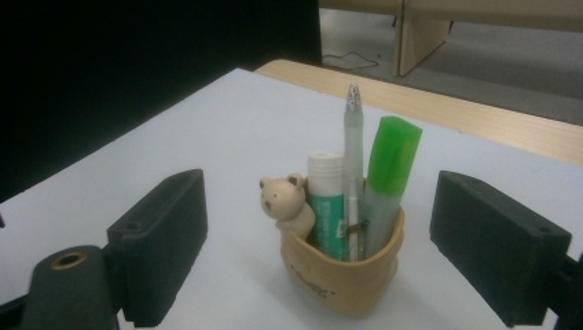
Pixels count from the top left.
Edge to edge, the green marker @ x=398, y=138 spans 20 mm.
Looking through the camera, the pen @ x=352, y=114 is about 169 mm away.
